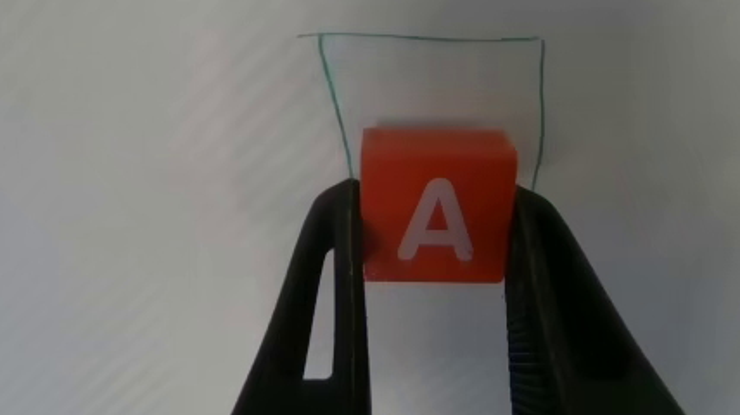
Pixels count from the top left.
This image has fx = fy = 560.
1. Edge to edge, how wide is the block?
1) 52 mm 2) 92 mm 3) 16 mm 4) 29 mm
4
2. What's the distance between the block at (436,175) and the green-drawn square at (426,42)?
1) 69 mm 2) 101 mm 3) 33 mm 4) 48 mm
3
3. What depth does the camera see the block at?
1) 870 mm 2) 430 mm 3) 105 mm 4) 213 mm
3
